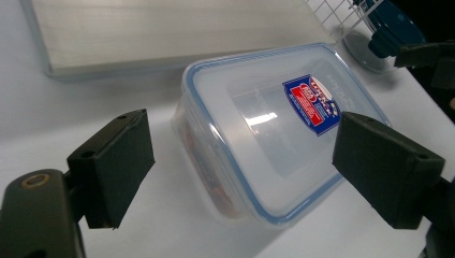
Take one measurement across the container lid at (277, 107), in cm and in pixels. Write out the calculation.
True size ≈ 12.2 cm
Edge pixels: (239, 55), (333, 185)
Size in pixels = √((333 - 239)² + (185 - 55)²) = 160 px
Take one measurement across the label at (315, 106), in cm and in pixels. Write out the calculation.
True size ≈ 5.0 cm
Edge pixels: (297, 79), (330, 128)
Size in pixels = √((330 - 297)² + (128 - 79)²) = 59 px
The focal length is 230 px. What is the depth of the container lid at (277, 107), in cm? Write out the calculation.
Depth = focal length × true size / size in pixels = 230 × 12.2 / 160 = 17.5 cm
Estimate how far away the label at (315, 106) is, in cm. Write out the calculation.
Depth = focal length × true size / size in pixels = 230 × 5.0 / 59 = 19.5 cm
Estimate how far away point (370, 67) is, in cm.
41.9
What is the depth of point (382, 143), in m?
0.079
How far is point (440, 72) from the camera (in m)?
0.200
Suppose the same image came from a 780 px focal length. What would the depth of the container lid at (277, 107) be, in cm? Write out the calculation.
Depth = focal length × true size / size in pixels = 780 × 12.2 / 160 = 59.5 cm
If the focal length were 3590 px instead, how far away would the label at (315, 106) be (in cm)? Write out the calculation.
Depth = focal length × true size / size in pixels = 3590 × 5.0 / 59 = 304.2 cm
